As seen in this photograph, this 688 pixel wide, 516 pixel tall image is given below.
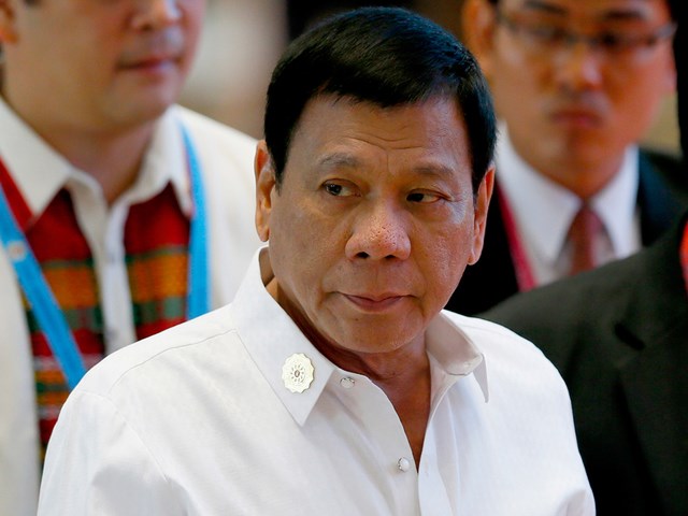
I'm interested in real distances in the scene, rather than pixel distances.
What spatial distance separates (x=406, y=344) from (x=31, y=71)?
237 centimetres

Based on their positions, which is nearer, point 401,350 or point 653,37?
point 401,350

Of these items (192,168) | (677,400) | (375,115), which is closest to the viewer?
(375,115)

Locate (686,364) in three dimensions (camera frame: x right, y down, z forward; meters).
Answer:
(0.66, 0.20, 5.70)

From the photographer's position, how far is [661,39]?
8000mm

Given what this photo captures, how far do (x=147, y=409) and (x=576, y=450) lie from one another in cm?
100

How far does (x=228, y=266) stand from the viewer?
22.9 feet

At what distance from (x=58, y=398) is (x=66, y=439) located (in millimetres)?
2211

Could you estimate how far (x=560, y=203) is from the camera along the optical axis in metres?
8.13

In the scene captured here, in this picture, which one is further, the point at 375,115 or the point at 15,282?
the point at 15,282

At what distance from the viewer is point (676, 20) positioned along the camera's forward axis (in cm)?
709

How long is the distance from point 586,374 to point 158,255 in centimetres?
149

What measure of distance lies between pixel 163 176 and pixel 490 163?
2502mm

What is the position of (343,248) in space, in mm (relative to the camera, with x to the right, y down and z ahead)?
(-1, -13, 4238)

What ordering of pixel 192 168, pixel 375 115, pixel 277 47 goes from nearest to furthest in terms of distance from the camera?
pixel 375 115
pixel 192 168
pixel 277 47

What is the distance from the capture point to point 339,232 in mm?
4242

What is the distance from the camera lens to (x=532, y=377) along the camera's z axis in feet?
16.4

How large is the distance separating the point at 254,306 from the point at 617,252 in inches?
152

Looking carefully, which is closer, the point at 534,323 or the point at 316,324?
the point at 316,324

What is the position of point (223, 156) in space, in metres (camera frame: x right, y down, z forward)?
(-0.30, -0.25, 7.40)

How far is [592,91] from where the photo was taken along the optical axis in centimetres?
791

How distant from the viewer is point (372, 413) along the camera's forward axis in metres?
4.41

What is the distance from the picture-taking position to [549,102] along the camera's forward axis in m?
7.94
